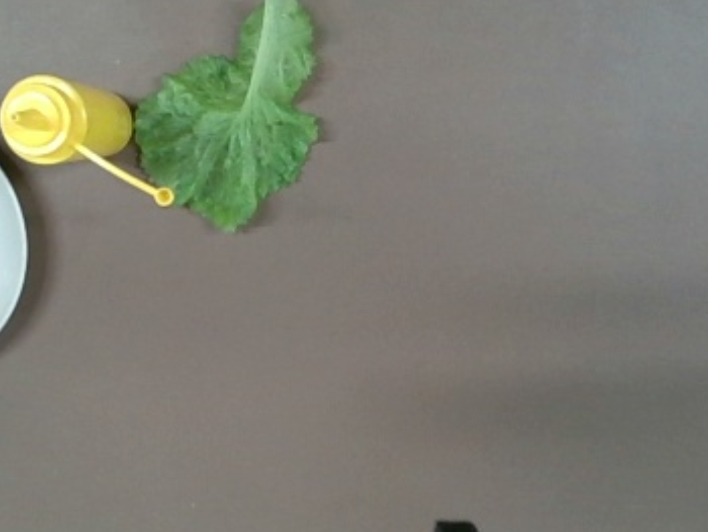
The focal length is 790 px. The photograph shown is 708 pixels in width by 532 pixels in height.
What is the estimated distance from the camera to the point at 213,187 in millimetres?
549

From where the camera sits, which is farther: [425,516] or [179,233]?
[425,516]

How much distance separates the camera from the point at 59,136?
0.398 m

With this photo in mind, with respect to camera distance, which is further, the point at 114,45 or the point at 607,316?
the point at 607,316

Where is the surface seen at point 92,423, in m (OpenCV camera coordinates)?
(-0.200, 0.120, 0.580)

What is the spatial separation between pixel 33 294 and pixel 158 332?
97mm

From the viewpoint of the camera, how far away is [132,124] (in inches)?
21.43

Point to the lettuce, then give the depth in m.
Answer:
(237, 126), 0.531 m

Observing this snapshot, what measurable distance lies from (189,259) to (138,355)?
0.082m

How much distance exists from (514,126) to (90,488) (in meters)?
0.417

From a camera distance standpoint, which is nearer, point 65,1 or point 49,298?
point 65,1

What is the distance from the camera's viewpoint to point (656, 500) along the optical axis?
0.627m

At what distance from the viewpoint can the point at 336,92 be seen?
1.818 feet

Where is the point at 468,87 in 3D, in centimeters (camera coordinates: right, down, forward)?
(7.9, -12.5, 56.1)

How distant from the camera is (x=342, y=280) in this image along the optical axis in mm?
577

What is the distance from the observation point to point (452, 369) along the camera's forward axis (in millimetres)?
595

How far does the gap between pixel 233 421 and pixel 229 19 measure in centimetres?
29.5

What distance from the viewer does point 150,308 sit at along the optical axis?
0.569 m
